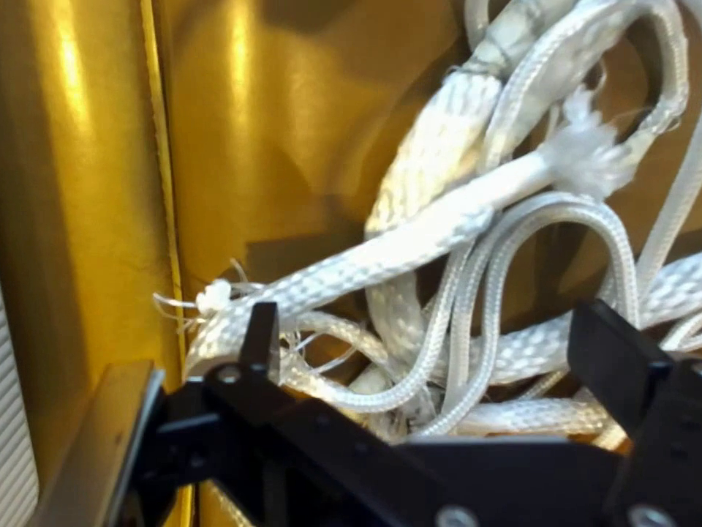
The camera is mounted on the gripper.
Question: By what amount is point (397,424) deeper than point (596,329)?
Answer: roughly 0.053 metres

Question: nearer the camera? point (521,98) or point (336,181)
Answer: point (521,98)

Question: how far away is point (115,358) from the camera in this shot
Answer: roughly 0.206 metres

Question: How far into the scene is point (575,36), counting from the camera?
Answer: roughly 0.152 metres

Question: Is point (413,80) less than 0.1 metres away from where the picture was taken?
Answer: nope

